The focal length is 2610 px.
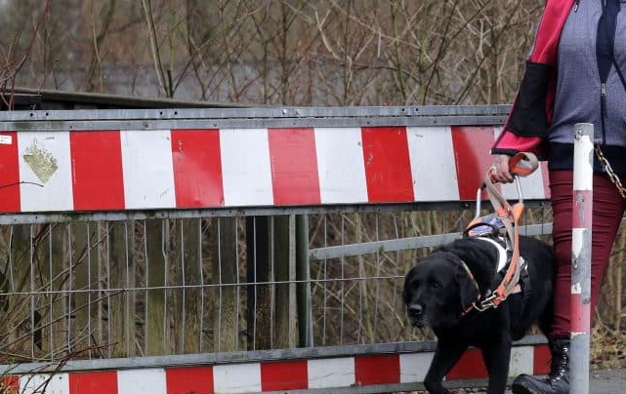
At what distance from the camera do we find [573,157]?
32.4 feet

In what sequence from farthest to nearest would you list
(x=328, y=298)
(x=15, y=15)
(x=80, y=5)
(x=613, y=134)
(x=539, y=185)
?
(x=15, y=15), (x=80, y=5), (x=328, y=298), (x=539, y=185), (x=613, y=134)

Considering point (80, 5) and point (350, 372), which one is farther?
point (80, 5)

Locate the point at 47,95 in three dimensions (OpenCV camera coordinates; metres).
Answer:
(-1.27, -0.49, 12.54)

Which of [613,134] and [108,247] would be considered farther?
[108,247]

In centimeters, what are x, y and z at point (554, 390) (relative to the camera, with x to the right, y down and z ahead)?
(92, 74, 1001)

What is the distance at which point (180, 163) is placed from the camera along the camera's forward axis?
10.8 metres

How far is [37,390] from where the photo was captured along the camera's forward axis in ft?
34.3

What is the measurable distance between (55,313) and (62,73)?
420 inches

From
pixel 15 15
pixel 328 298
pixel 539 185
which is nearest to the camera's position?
pixel 539 185

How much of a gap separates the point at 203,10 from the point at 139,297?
26.4 feet

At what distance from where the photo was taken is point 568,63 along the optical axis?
10.2 meters

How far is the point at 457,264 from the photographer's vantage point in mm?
10270

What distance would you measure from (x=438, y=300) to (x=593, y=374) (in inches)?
193

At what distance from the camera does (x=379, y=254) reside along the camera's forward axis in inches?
616

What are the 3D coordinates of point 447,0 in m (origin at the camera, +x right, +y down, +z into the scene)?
(0.93, -1.35, 17.96)

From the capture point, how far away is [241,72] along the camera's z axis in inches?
775

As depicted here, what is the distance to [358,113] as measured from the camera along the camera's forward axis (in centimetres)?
1137

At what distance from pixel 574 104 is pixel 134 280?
9.09 feet

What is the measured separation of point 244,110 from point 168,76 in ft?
23.3

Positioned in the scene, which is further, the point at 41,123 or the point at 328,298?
the point at 328,298

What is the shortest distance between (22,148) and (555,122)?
2.14m

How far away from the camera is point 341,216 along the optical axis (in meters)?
16.5
